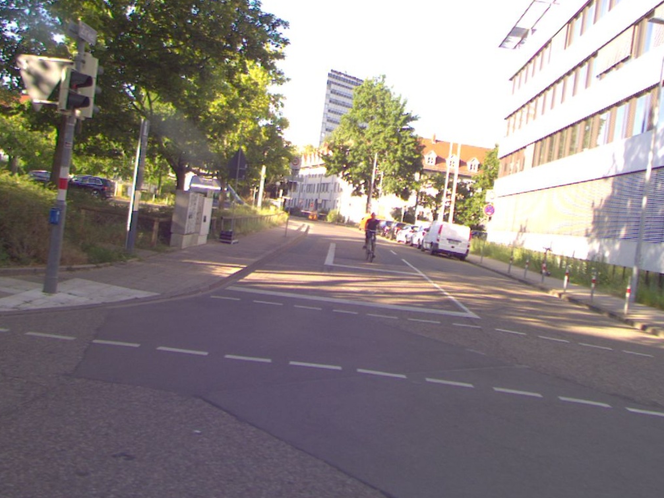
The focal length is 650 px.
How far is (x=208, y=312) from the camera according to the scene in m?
9.11

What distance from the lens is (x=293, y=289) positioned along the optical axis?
13102 millimetres

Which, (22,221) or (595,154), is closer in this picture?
(22,221)

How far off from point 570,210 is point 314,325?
33.9 meters

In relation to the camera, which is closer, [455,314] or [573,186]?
[455,314]

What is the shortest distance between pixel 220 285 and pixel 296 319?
3.39 meters

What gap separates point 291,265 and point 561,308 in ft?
23.8

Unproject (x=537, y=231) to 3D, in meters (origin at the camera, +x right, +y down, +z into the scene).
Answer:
(14.57, -1.26, 46.41)

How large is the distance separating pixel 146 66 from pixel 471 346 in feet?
41.3

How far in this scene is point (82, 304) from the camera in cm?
859

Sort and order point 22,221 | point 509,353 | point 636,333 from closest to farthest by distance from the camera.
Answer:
point 509,353, point 22,221, point 636,333

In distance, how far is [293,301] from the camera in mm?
11273

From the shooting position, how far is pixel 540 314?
14.5 m

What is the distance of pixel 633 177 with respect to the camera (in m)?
30.3

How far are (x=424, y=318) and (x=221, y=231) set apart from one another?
14.7 metres

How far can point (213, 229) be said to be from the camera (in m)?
23.0

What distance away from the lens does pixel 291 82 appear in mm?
36953

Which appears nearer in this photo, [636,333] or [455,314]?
[455,314]

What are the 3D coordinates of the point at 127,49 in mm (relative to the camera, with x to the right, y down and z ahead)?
(-5694, -5345, 17854)

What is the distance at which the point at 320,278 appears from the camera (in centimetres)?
1580

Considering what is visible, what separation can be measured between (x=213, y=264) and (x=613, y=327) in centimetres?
905

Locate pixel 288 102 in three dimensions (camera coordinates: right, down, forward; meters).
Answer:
(-2.54, -8.21, 37.59)

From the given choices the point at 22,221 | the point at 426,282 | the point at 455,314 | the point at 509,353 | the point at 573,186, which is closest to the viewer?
the point at 509,353
